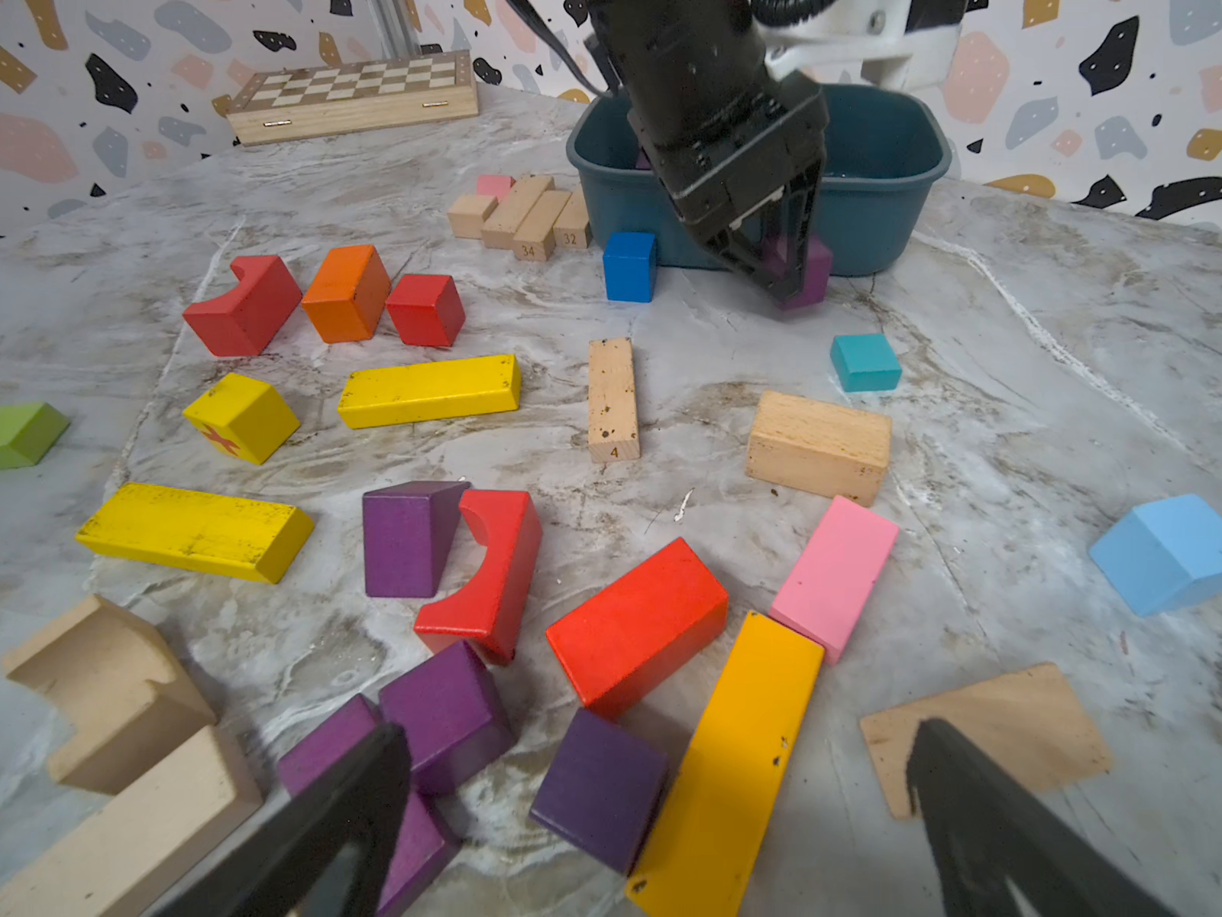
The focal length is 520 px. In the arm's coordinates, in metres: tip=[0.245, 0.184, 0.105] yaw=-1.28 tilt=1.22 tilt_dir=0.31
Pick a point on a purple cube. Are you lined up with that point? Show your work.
Purple cube: at (594, 804)
Going straight down, the gripper lands at: (676, 830)
Offset right in the image ~ -0.023 m
Offset up in the image ~ 0.004 m
Image right, in the arm's axes = (cos(yaw), sin(yaw)) = (cos(-1.28), sin(-1.28)) = (0.287, -0.958)
Image up, in the arm's axes = (-sin(yaw), cos(yaw)) = (0.958, 0.287)
Move = offset right * image right + offset up * image up = -0.023 * (0.287, -0.958) + 0.004 * (0.958, 0.287) = (-0.003, 0.023) m
Target = tip + move = (0.245, 0.184) + (-0.003, 0.023) = (0.242, 0.207) m
Length of the move = sqrt((-0.003)**2 + 0.023**2) = 0.023 m
Lined up (within 0.02 m)? 0.023 >= 0.02, so no
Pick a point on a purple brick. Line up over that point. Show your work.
Purple brick: at (411, 513)
Going straight down, the gripper lands at: (676, 830)
Offset right in the image ~ -0.109 m
Offset up in the image ~ 0.099 m
Image right, in the arm's axes = (cos(yaw), sin(yaw)) = (cos(-1.28), sin(-1.28)) = (0.287, -0.958)
Image up, in the arm's axes = (-sin(yaw), cos(yaw)) = (0.958, 0.287)
Move = offset right * image right + offset up * image up = -0.109 * (0.287, -0.958) + 0.099 * (0.958, 0.287) = (0.064, 0.133) m
Target = tip + move = (0.245, 0.184) + (0.064, 0.133) = (0.309, 0.317) m
Length of the move = sqrt(0.064**2 + 0.133**2) = 0.148 m
Lined up already (within 0.02 m)? 0.148 >= 0.02, so no
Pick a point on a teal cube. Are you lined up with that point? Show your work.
Teal cube: at (864, 358)
Going straight down, the gripper lands at: (676, 830)
Offset right in the image ~ 0.103 m
Offset up in the image ~ 0.198 m
Image right, in the arm's axes = (cos(yaw), sin(yaw)) = (cos(-1.28), sin(-1.28)) = (0.287, -0.958)
Image up, in the arm's axes = (-sin(yaw), cos(yaw)) = (0.958, 0.287)
Move = offset right * image right + offset up * image up = 0.103 * (0.287, -0.958) + 0.198 * (0.958, 0.287) = (0.219, -0.042) m
Target = tip + move = (0.245, 0.184) + (0.219, -0.042) = (0.464, 0.142) m
Length of the move = sqrt(0.219**2 + (-0.042)**2) = 0.223 m
Lined up (within 0.02 m)? 0.223 >= 0.02, so no
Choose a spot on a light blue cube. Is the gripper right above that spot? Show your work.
Light blue cube: at (1170, 555)
Going straight down, the gripper lands at: (676, 830)
Offset right in the image ~ 0.178 m
Offset up in the image ~ 0.075 m
Image right, in the arm's axes = (cos(yaw), sin(yaw)) = (cos(-1.28), sin(-1.28)) = (0.287, -0.958)
Image up, in the arm's axes = (-sin(yaw), cos(yaw)) = (0.958, 0.287)
Move = offset right * image right + offset up * image up = 0.178 * (0.287, -0.958) + 0.075 * (0.958, 0.287) = (0.123, -0.149) m
Target = tip + move = (0.245, 0.184) + (0.123, -0.149) = (0.368, 0.035) m
Length of the move = sqrt(0.123**2 + (-0.149)**2) = 0.193 m
Lined up (within 0.02 m)? 0.193 >= 0.02, so no
